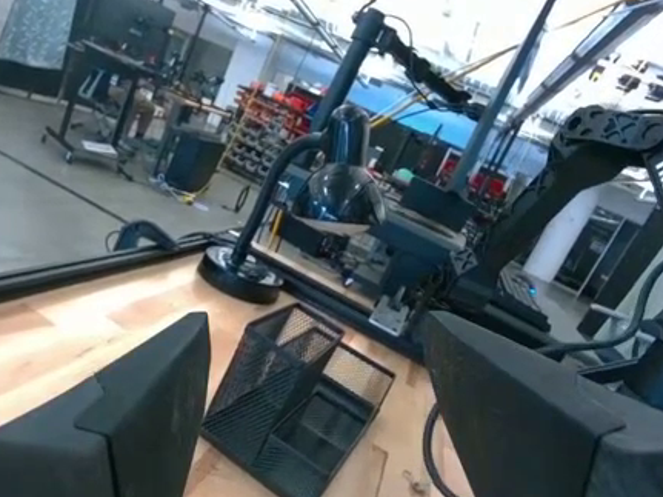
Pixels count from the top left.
Ranking point (625, 220) and point (91, 265) by distance from the camera, which comes out farther?
[1] point (625, 220)
[2] point (91, 265)
[1]

Ranking point (34, 48) and point (89, 219) by distance from the camera, which comes out farther?
[1] point (89, 219)
[2] point (34, 48)
[2]

Ranking point (225, 403) and point (56, 225) by distance from the camera, which comes out farther?
[1] point (225, 403)
[2] point (56, 225)
[2]

If I'm looking through this camera, how far away is point (239, 154)?
[1] 8.30 meters
[2] 4.41 meters
[3] 1.24 meters
[4] 2.34 meters
[2]

How far do you reckon point (239, 154) is from point (34, 48)?
[1] 1.92 meters
[2] 1.24 meters
[1]

